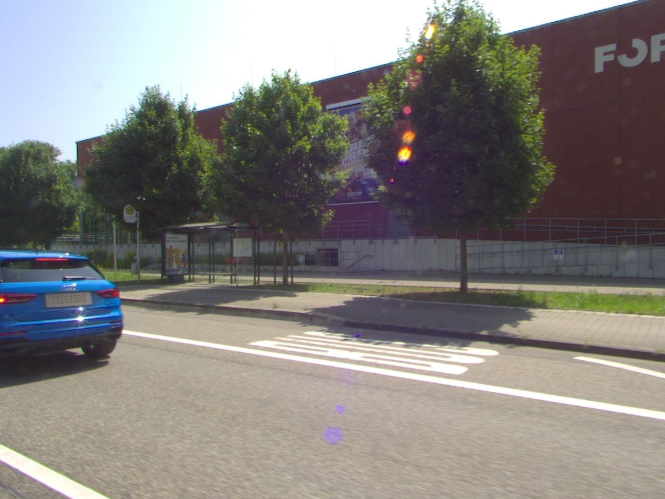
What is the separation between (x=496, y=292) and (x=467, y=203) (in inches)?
143

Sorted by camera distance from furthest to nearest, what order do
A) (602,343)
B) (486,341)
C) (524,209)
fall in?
1. (524,209)
2. (486,341)
3. (602,343)

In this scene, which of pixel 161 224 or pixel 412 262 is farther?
pixel 412 262

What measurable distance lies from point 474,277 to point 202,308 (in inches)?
477

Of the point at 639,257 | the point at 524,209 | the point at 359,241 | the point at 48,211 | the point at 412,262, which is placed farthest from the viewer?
the point at 48,211

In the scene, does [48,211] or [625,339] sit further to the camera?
[48,211]

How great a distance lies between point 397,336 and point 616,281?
1273 cm

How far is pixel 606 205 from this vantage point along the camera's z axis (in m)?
21.5

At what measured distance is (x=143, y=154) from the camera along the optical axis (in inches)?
854

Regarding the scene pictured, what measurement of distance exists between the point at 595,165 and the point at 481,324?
1646cm

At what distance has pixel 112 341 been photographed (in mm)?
7462

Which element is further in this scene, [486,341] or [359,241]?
[359,241]

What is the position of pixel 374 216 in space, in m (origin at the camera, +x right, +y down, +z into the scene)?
(2.67, -2.00, 29.46)

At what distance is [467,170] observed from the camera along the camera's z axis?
12.0 m

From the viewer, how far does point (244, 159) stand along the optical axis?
17419 mm

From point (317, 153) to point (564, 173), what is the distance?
12928 mm

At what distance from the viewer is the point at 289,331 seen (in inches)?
390

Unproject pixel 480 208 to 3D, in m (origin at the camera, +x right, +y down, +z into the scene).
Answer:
(3.93, -1.06, 12.28)

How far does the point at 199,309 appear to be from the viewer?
13739 millimetres

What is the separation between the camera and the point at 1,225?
104 feet

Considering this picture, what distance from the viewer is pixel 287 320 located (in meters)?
11.5

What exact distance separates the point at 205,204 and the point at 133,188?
10.0 feet

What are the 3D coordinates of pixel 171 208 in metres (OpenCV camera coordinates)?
(-7.01, -1.73, 21.44)
